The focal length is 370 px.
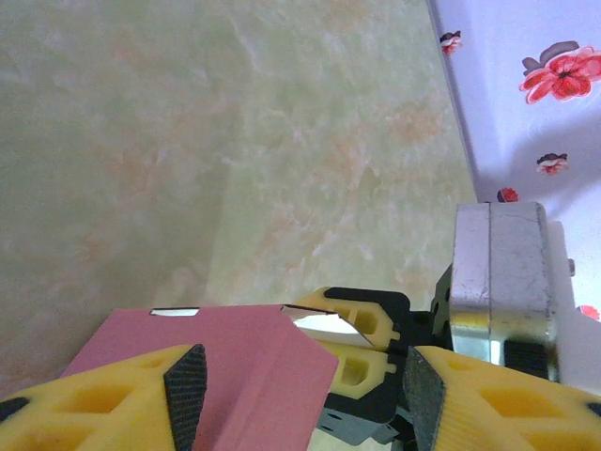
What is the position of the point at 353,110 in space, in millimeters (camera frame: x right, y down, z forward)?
(55, -119, 384)

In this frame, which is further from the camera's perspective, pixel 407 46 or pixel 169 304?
pixel 407 46

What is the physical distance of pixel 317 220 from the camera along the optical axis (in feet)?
1.066

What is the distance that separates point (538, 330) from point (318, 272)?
0.239m

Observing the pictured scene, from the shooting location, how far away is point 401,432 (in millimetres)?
151

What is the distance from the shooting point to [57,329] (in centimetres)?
18.1

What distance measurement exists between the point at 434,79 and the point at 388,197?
0.247 metres

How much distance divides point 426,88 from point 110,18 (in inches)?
16.77

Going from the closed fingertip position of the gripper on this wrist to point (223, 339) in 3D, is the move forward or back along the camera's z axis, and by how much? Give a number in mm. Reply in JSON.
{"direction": "forward", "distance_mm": 34}

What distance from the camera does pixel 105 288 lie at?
199 mm

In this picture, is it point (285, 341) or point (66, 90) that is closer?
point (285, 341)

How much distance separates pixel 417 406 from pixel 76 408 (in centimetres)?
7.1

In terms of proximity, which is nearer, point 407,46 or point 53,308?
point 53,308

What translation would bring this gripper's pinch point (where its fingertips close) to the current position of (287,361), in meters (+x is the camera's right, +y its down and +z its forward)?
(-0.005, 0.012, 0.017)

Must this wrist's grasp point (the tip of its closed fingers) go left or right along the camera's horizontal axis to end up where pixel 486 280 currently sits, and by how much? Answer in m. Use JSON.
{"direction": "right", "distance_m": 0.046}

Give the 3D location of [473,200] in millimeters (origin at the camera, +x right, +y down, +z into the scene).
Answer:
(280, -40, 594)

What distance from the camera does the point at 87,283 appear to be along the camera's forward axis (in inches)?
7.59

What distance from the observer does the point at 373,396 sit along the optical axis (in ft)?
0.440

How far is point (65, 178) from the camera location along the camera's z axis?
7.53 inches

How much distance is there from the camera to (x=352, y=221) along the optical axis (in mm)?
360

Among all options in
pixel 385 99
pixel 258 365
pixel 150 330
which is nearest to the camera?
pixel 258 365

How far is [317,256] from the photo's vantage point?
1.048 ft

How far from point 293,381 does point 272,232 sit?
0.183 metres

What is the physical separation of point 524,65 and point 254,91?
0.520 m

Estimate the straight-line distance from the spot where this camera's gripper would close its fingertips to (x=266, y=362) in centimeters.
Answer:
2.3

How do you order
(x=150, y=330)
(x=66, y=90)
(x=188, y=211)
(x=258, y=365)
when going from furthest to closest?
(x=188, y=211), (x=66, y=90), (x=150, y=330), (x=258, y=365)

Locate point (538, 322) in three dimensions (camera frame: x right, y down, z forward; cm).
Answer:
(5.4, 2.2, 8.4)
